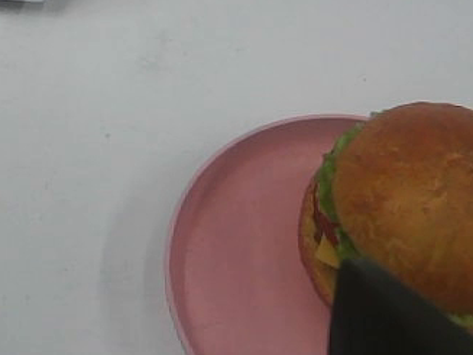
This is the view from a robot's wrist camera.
Relative to the end effector, the pink plate at (236, 276) falls on the right.
Horizontally, the burger at (437, 209) is offset from the gripper to the right.
Depth-wise, along the approach, the pink plate at (236, 276) lies in front of the fingers by 0.237 m.
